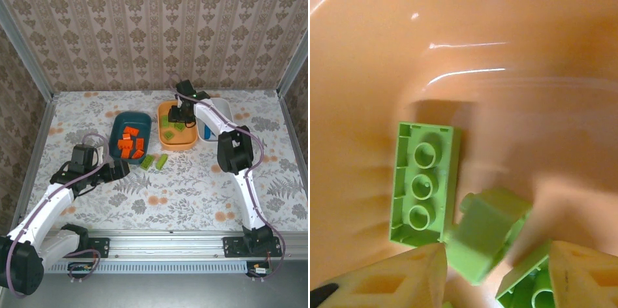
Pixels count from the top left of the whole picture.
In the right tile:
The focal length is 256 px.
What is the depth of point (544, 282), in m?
0.105
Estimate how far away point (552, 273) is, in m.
0.088
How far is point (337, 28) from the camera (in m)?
0.089
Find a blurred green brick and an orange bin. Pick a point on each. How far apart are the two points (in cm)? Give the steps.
Blurred green brick: pixel (483, 231), depth ≈ 9.9 cm
Orange bin: pixel (597, 78), depth ≈ 11.2 cm
Gap across the image ≈ 8.1 cm
Depth gap = 11.2 − 9.9 = 1.3 cm
Straight-line distance = √(gap across the image² + depth gap²) = √(8.1² + 1.3²) = 8.2 cm
